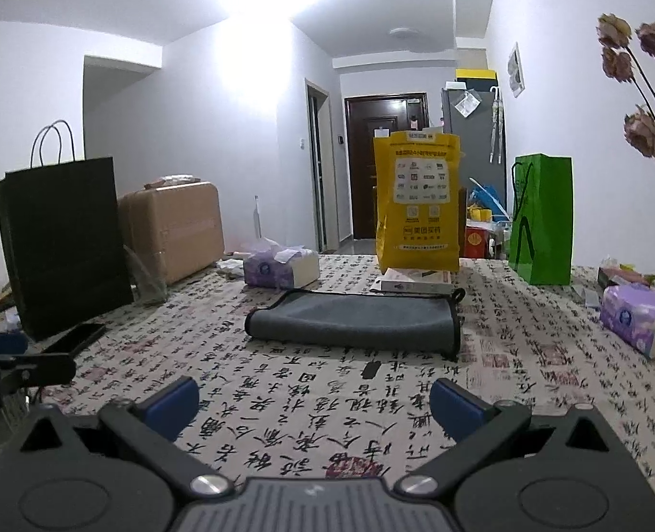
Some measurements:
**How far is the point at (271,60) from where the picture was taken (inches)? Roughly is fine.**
112 in

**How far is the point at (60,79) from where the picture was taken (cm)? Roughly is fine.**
202 cm

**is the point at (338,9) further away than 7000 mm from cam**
Nope

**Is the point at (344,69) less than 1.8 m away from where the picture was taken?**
Nope

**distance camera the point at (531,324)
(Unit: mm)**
473 mm

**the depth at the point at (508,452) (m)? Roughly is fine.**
0.07 m

